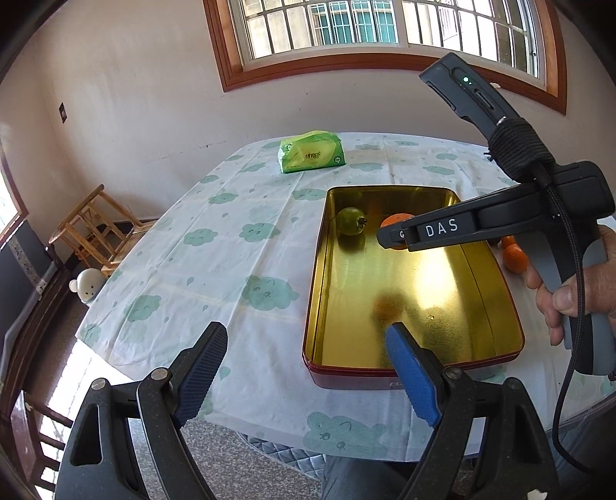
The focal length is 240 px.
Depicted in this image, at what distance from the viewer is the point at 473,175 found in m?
0.389

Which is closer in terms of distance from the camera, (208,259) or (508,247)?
(508,247)

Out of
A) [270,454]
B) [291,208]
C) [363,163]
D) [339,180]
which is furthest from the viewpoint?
[270,454]

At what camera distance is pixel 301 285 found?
256mm

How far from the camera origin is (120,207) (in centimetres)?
101.3

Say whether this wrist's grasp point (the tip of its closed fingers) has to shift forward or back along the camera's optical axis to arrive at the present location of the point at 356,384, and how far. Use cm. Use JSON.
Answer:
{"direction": "forward", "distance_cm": 2.6}

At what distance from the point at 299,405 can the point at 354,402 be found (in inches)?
1.71

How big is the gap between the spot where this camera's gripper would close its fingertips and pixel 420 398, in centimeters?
7.6

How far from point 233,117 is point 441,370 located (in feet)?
3.734

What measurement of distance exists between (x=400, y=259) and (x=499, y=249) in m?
0.153

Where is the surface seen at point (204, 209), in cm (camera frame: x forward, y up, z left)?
(42.6, 10.3, 20.0)

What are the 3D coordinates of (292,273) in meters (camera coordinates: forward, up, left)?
(0.271, -0.013, 0.016)

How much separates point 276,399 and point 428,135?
37.94 inches

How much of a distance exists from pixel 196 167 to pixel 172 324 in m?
1.154

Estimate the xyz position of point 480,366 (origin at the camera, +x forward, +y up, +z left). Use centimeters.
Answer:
(12.0, -7.3, -12.0)

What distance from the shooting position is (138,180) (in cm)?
129.8

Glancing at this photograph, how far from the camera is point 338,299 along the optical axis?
235mm

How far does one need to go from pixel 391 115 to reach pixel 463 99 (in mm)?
849

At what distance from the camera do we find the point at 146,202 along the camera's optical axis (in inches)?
56.21

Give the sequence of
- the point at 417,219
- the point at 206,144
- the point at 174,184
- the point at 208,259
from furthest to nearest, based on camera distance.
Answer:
the point at 174,184, the point at 206,144, the point at 208,259, the point at 417,219

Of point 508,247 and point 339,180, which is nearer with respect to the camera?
point 508,247

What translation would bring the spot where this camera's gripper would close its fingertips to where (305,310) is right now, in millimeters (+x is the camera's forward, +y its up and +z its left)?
(102, -14, 1)

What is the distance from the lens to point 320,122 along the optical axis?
83.2 cm

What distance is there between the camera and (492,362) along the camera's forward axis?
117mm

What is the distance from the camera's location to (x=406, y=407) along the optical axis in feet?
0.488

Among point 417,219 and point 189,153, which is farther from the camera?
point 189,153

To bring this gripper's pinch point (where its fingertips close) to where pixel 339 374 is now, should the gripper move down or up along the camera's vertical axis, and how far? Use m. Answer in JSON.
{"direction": "down", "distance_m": 0.039}
